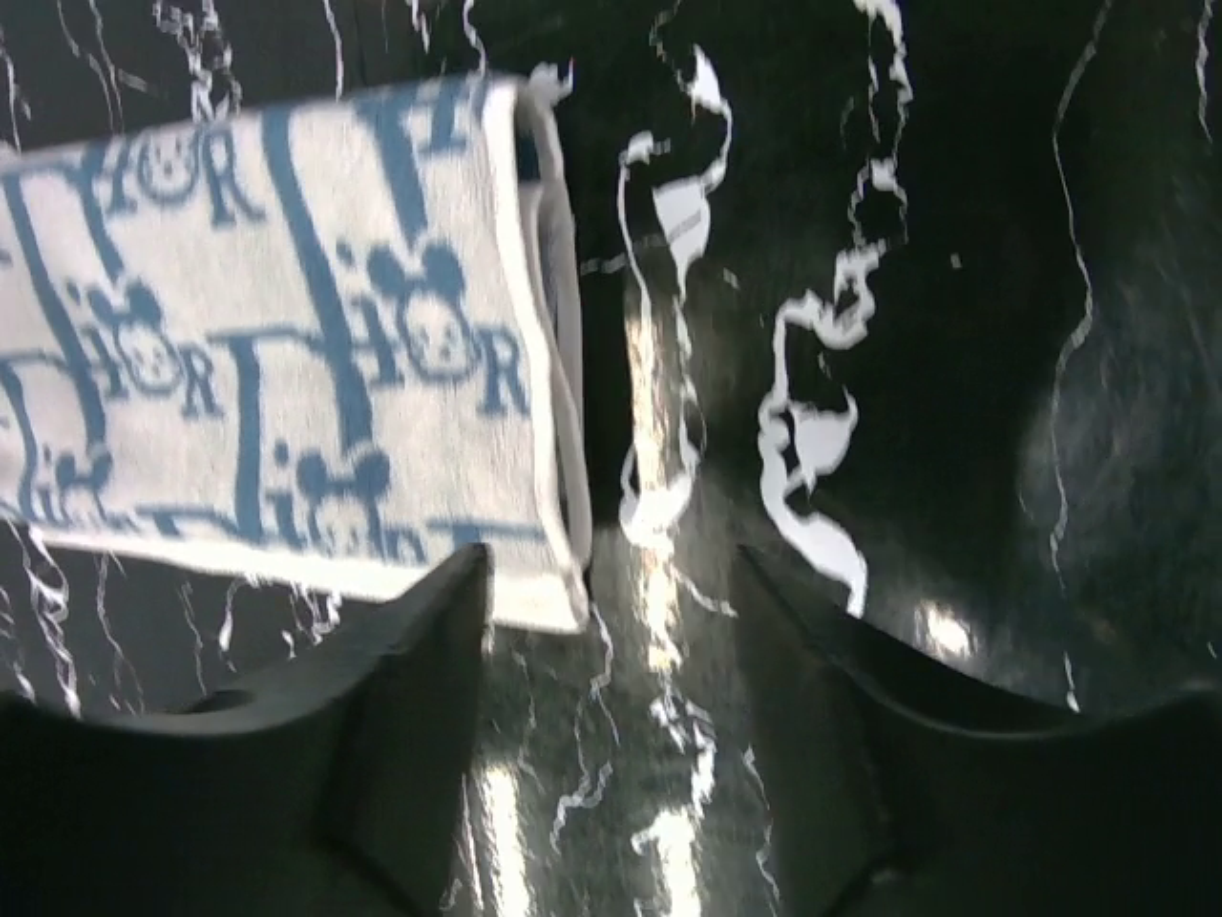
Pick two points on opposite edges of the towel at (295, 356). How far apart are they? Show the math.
True span ≈ 14.9 cm
Edge pixels: (295, 106), (295, 583)
Span in pixels = 583 - 106 = 477 px
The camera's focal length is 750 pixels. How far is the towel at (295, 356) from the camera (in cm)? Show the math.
Depth = focal length · true span / span in pixels = 750 · 14.9 / 477 = 23.4 cm
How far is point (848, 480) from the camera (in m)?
0.179
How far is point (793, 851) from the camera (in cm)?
10.3
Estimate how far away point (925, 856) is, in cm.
6.3
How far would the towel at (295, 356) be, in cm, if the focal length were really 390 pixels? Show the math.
Depth = focal length · true span / span in pixels = 390 · 14.9 / 477 = 12.2 cm
